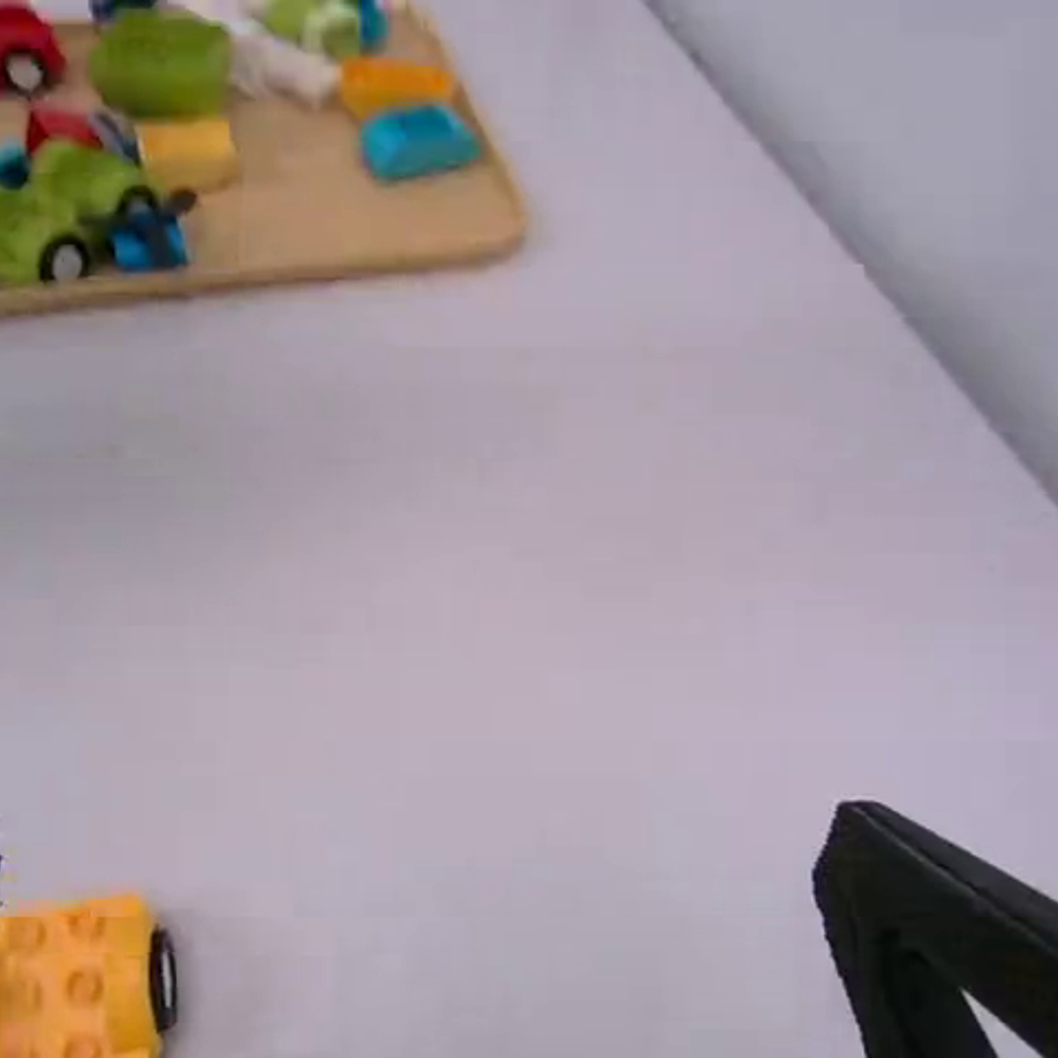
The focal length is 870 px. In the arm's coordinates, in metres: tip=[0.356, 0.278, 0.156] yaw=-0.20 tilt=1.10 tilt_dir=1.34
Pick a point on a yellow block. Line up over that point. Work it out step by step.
Yellow block: at (188, 155)
Going straight down, the gripper lands: below the image
Error right in the image ~ -0.107 m
Error up in the image ~ 0.403 m
Image right, in the arm's axes = (cos(yaw), sin(yaw)) = (cos(-0.20), sin(-0.20)) = (0.980, -0.199)
Image up, in the arm's axes = (-sin(yaw), cos(yaw)) = (0.199, 0.980)
Move = error right * image right + error up * image up = -0.107 * (0.980, -0.199) + 0.403 * (0.199, 0.980) = (-0.025, 0.416) m
Goal = tip + move = (0.356, 0.278) + (-0.025, 0.416) = (0.331, 0.694) m
Length of the move = sqrt((-0.025)**2 + 0.416**2) = 0.417 m
Lined up before moving (within 0.02 m)? 0.417 >= 0.02, so no
